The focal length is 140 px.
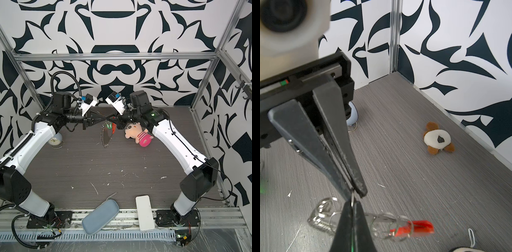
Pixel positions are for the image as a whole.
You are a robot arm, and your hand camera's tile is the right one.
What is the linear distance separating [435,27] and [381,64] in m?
0.30

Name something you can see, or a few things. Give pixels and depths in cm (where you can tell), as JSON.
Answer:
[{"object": "red plastic segment", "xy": [417, 228]}, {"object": "brown-and-white plush", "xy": [438, 138], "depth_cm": 48.3}, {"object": "thin silver ring", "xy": [352, 199]}]

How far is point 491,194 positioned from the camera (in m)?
0.43

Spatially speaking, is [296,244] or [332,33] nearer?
[296,244]

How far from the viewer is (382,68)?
786 mm

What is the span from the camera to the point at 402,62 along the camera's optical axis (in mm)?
747

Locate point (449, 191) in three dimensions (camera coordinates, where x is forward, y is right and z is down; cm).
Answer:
(42.8, 16.3, 16.6)

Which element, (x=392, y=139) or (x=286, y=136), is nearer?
(x=286, y=136)

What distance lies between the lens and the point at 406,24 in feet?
2.06

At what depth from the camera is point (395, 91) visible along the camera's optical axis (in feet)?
2.21

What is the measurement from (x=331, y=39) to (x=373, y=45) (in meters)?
0.21

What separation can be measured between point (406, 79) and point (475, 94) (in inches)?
12.81

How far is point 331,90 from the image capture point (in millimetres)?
99

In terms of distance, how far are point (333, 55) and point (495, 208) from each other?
19.34 inches

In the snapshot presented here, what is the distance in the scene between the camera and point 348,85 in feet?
0.42

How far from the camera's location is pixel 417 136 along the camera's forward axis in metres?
0.53

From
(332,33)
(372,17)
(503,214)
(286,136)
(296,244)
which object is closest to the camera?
(286,136)

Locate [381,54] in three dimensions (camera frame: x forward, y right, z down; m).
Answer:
(0.729, -0.028, -0.338)
